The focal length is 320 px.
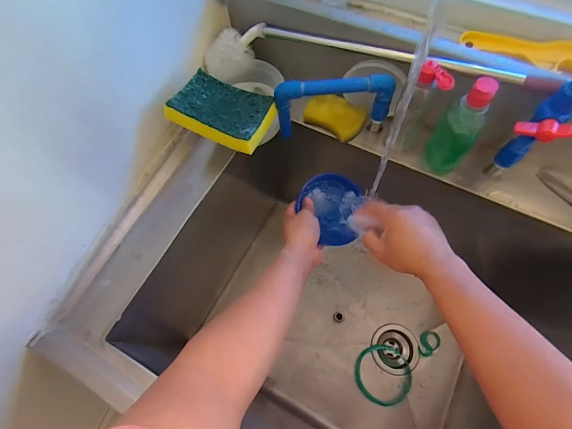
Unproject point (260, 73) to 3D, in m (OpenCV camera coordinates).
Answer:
(-0.046, -0.253, 0.570)

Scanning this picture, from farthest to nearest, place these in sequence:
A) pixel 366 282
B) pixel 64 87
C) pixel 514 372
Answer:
pixel 366 282, pixel 64 87, pixel 514 372

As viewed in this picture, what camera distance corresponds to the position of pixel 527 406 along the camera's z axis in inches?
10.74

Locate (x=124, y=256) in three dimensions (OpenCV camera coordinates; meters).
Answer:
(-0.255, 0.066, 0.500)

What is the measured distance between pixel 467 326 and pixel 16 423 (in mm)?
723

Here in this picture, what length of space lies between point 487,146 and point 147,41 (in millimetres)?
553

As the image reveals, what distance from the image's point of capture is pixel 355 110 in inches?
21.68

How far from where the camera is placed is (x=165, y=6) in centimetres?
45.9

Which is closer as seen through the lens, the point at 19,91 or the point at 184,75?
the point at 19,91

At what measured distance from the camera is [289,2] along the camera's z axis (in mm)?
493

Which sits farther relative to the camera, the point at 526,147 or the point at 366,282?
the point at 366,282

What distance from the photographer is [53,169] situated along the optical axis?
0.375 metres

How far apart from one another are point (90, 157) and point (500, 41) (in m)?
0.583

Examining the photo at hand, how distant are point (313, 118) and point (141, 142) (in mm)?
291

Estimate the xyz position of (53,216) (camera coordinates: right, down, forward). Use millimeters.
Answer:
(-296, 3, 404)

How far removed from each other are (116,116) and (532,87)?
1.778ft

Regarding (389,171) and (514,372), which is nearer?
(514,372)

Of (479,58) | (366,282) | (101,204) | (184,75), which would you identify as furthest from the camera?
(366,282)

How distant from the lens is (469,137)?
17.84 inches

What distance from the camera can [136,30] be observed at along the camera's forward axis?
1.412 ft

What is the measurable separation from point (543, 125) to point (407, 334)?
0.579 metres

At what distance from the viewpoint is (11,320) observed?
39.9 cm

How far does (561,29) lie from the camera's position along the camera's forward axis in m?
0.425
